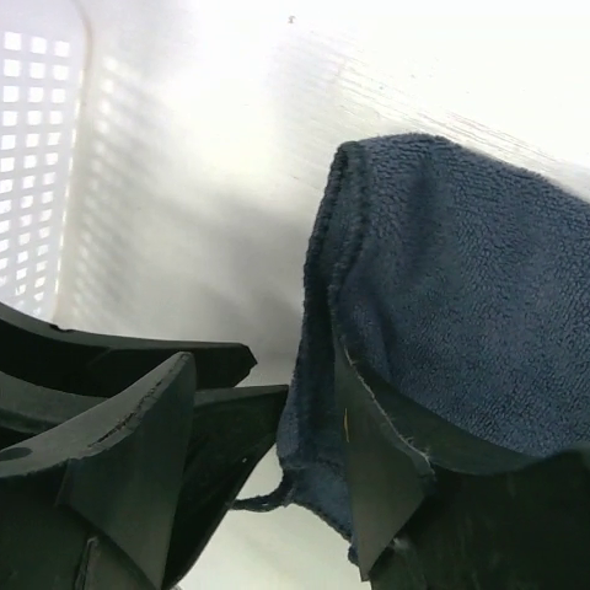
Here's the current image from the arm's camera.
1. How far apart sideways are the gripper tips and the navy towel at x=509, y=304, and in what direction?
That's 72 mm right.
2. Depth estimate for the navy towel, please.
Somewhere near 141 mm.
